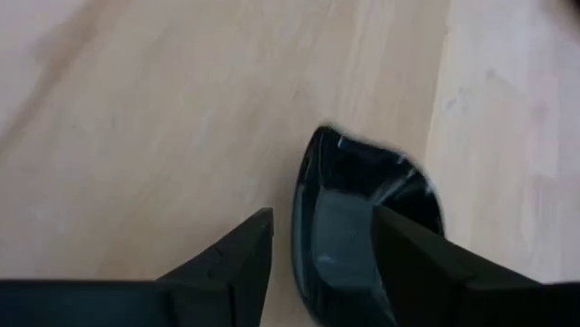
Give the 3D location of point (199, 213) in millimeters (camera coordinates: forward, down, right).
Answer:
(131, 22, -39)

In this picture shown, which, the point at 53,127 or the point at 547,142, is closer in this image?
the point at 53,127

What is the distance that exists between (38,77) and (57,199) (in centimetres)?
5.0

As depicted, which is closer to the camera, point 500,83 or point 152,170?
point 152,170

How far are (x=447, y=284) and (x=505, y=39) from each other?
297 mm

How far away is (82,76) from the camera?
126 millimetres

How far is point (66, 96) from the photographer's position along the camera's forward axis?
12.2 cm

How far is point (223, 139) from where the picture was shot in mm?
144

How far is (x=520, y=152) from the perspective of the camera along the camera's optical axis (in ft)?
0.781

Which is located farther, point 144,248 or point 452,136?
point 452,136

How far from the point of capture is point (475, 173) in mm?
211

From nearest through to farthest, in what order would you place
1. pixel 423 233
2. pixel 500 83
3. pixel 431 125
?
pixel 423 233 → pixel 431 125 → pixel 500 83

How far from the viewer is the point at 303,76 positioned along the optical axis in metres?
0.171

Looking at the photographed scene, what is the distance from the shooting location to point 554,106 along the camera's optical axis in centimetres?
27.6

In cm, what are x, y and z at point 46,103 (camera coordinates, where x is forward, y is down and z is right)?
(11.8, -2.3, -9.6)

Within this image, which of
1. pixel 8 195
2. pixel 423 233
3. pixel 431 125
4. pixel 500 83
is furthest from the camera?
pixel 500 83

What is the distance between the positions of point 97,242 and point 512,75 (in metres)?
0.322

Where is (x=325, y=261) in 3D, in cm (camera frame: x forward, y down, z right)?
(12.6, 4.1, 1.5)

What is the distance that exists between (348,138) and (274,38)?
7.5 centimetres

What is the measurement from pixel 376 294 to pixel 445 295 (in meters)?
0.071

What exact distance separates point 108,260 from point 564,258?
0.302 meters

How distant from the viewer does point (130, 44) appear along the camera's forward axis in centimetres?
13.7

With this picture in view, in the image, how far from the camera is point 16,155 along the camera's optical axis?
11.0 cm
